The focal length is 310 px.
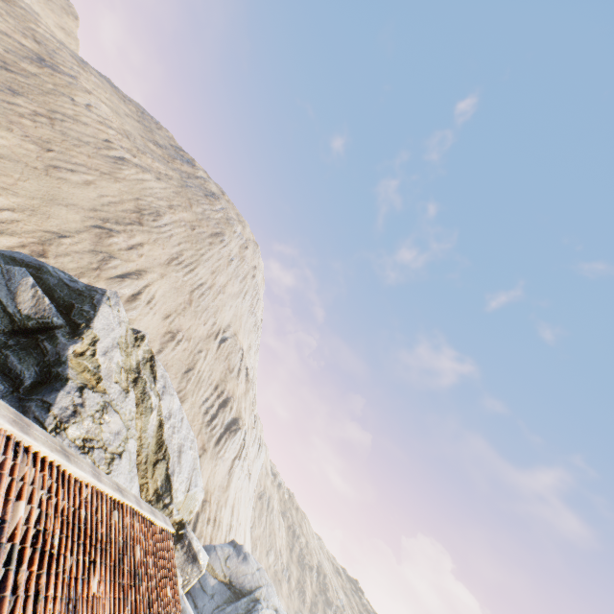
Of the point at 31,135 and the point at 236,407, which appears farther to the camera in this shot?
the point at 236,407

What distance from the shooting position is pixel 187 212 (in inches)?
2148

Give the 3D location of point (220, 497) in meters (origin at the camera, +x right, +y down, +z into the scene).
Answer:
(-10.29, 22.56, 36.38)

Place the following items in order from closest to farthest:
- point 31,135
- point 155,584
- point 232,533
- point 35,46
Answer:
point 155,584 < point 31,135 < point 232,533 < point 35,46

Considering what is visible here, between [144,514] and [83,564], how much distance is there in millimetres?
3058

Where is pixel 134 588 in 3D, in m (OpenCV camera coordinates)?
(-3.25, 5.31, 5.79)

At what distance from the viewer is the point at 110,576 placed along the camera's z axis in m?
5.05

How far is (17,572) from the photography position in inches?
129

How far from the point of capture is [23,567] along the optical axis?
10.9 ft

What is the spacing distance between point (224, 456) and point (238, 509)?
8.80 metres

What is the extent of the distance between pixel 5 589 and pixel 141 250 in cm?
4057

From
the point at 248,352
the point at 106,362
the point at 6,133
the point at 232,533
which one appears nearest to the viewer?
the point at 106,362

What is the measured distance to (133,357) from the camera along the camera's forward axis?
16.0 m

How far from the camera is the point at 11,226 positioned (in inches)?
947

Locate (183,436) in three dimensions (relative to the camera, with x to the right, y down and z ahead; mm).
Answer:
(-6896, 7218, 17172)

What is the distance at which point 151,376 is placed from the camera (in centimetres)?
1639

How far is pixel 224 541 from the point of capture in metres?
34.7

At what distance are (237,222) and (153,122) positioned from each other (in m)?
29.4

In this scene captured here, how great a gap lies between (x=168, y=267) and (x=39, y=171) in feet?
55.2

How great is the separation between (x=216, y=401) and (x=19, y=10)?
61.2 meters

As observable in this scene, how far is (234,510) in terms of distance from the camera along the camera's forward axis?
39.4 m

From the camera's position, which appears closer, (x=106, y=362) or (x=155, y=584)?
(x=155, y=584)

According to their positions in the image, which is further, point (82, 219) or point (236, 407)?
point (236, 407)
